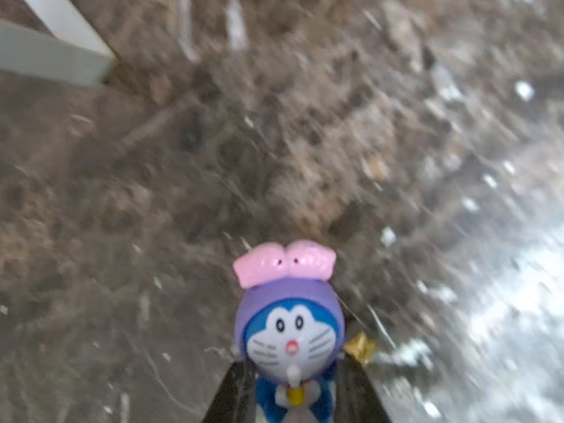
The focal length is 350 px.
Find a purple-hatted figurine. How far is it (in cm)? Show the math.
Location: (289, 319)
Edges: (234, 338), (344, 332)
Span in the image = √((344 − 234)² + (338 − 332)²) = 110 px
Real span ≈ 2.8 cm
Distance from the camera = focal length × real span ÷ span in the image = 350 × 2.8 ÷ 110 = 8.9 cm
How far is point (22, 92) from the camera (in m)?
0.130
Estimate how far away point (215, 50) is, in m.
0.112
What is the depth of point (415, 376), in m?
0.108
